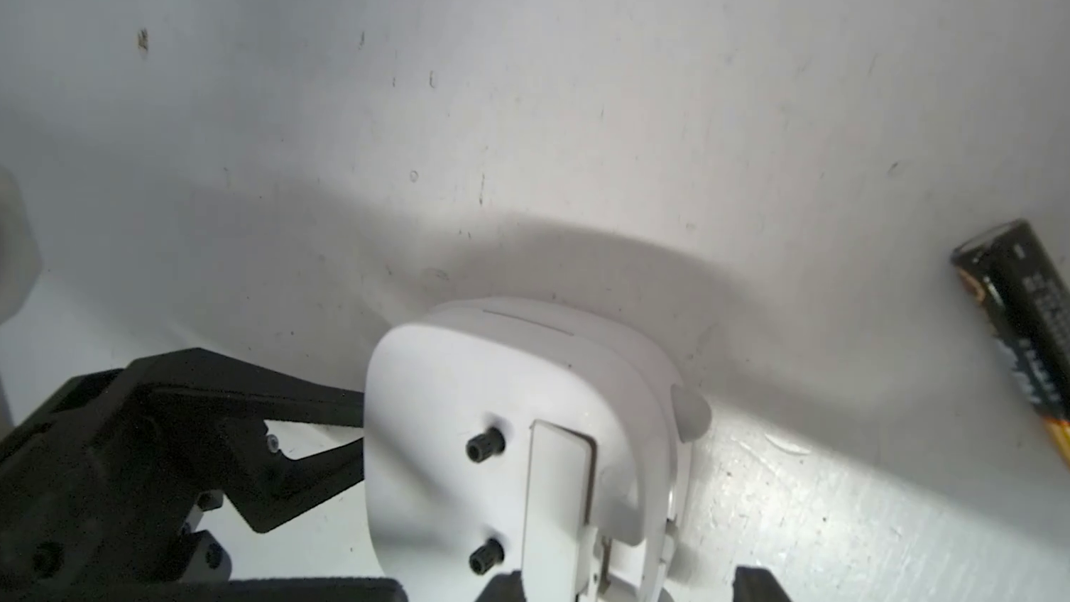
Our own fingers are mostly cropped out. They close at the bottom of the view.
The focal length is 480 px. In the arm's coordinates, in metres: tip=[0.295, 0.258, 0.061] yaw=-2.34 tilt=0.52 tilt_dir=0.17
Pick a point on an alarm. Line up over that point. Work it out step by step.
Alarm: at (516, 402)
Going straight down, the gripper lands at: (625, 543)
Offset right in the picture ≈ -0.028 m
Offset up in the picture ≈ 0.026 m
Picture right, in the arm's axes = (cos(yaw), sin(yaw)) = (cos(-2.34), sin(-2.34)) = (-0.696, -0.718)
Picture up, in the arm's axes = (-sin(yaw), cos(yaw)) = (0.718, -0.696)
Move = offset right * picture right + offset up * picture up = -0.028 * (-0.696, -0.718) + 0.026 * (0.718, -0.696) = (0.038, 0.002) m
New position = tip + move = (0.295, 0.258) + (0.038, 0.002) = (0.333, 0.260) m
Distance to move = sqrt(0.038^2 + 0.002^2) = 0.038 m
Lined up before the move (within 0.02 m)? 0.038 >= 0.02, so no
